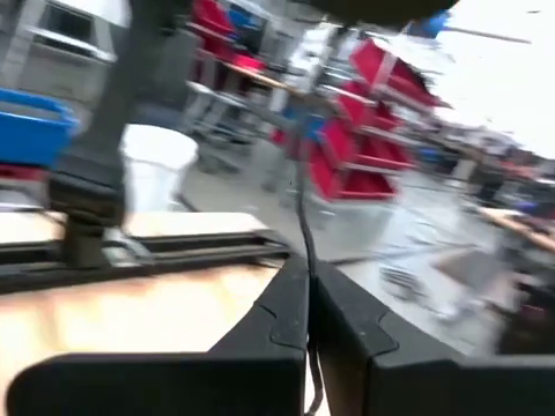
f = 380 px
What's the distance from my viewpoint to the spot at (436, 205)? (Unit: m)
about 4.89 metres
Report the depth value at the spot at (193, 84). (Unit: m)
about 2.72 metres
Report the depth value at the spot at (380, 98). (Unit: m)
about 3.07 metres
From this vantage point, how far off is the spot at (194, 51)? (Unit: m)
about 2.69 metres
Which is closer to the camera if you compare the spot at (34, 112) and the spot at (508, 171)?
the spot at (34, 112)
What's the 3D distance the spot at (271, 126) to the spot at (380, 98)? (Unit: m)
about 1.20 metres
